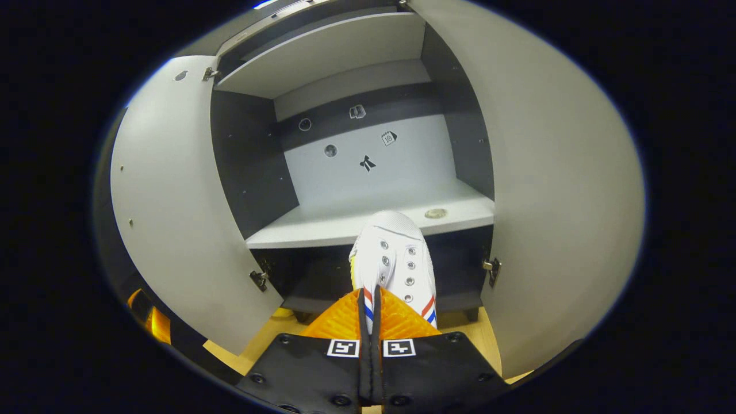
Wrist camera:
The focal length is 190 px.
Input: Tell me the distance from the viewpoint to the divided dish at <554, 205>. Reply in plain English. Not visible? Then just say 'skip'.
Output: skip
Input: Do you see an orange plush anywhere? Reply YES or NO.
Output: NO.
